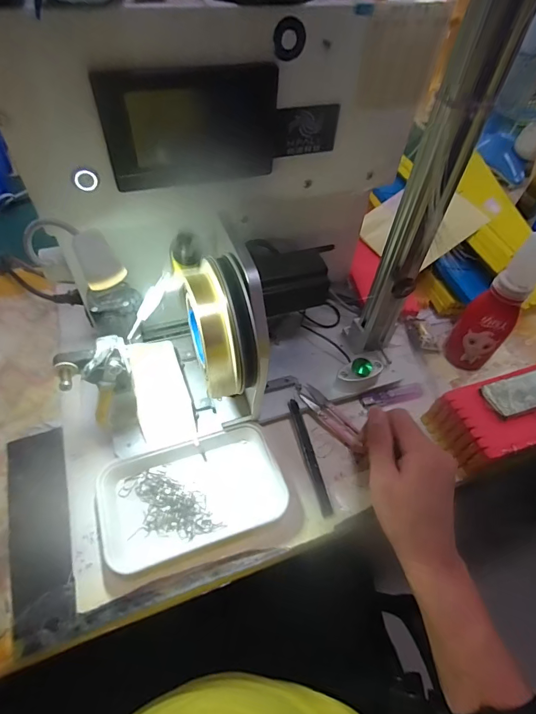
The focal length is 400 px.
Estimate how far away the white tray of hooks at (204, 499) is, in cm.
39.9
